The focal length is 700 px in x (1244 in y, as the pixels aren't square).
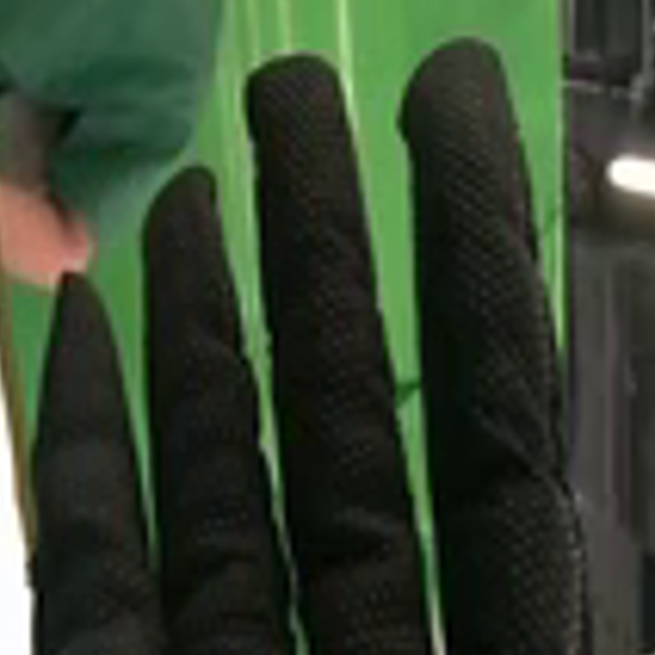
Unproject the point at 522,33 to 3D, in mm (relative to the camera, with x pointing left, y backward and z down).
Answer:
(-395, -1484, -334)

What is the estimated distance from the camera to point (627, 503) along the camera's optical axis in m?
2.68

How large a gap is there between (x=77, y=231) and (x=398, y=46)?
28.63 inches

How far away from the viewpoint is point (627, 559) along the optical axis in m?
2.96

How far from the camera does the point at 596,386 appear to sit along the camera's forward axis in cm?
275.4

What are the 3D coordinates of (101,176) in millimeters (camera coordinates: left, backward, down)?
(303, -932, -113)

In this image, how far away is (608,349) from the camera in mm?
2667

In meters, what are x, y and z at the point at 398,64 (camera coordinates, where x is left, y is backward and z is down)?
(-0.138, -1.434, -0.291)

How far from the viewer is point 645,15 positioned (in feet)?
7.71

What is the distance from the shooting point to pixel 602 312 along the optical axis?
2683 mm

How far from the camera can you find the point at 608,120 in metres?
2.57

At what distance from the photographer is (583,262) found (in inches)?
107.75

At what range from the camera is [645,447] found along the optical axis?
2.54 m

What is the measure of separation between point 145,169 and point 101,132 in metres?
0.06
